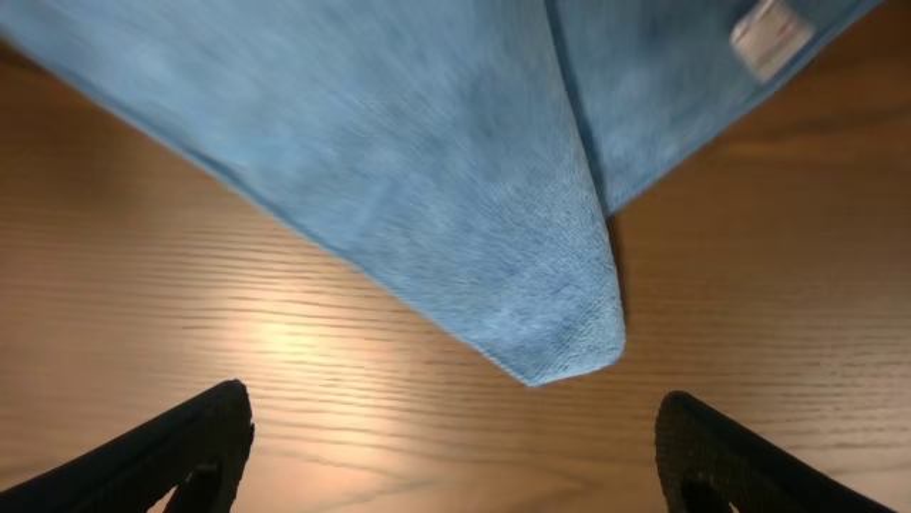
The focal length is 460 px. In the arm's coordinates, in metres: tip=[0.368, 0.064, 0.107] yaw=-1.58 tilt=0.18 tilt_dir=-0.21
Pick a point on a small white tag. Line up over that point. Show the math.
Small white tag: pixel (770, 34)
Spot straight below the gripper: (443, 268)
Error right in the picture ≈ 0.133 m
Error up in the picture ≈ 0.098 m
Picture right, in the arm's axes = (cos(yaw), sin(yaw)) = (cos(-1.58), sin(-1.58)) = (-0.009, -1.000)
Picture up, in the arm's axes = (-sin(yaw), cos(yaw)) = (1.000, -0.009)
Move = error right · picture right + error up · picture up = 0.133 · (-0.009, -1.000) + 0.098 · (1.000, -0.009) = (0.097, -0.134) m
Target = tip + move = (0.368, 0.064) + (0.097, -0.134) = (0.465, -0.070) m
Length of the move = √(0.097² + (-0.134)²) = 0.165 m
Lined up already (within 0.02 m)? 0.165 ≥ 0.02, so no
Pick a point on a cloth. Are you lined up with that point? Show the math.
Cloth: pixel (426, 170)
Spot straight below the gripper: (443, 268)
Error right in the picture ≈ -0.007 m
Error up in the picture ≈ 0.043 m
Picture right, in the arm's axes = (cos(yaw), sin(yaw)) = (cos(-1.58), sin(-1.58)) = (-0.009, -1.000)
Picture up, in the arm's axes = (-sin(yaw), cos(yaw)) = (1.000, -0.009)
Move = error right · picture right + error up · picture up = -0.007 · (-0.009, -1.000) + 0.043 · (1.000, -0.009) = (0.043, 0.007) m
Target = tip + move = (0.368, 0.064) + (0.043, 0.007) = (0.411, 0.071) m
Length of the move = √(0.043² + 0.007²) = 0.044 m
Lined up (within 0.02 m)? 0.044 ≥ 0.02, so no
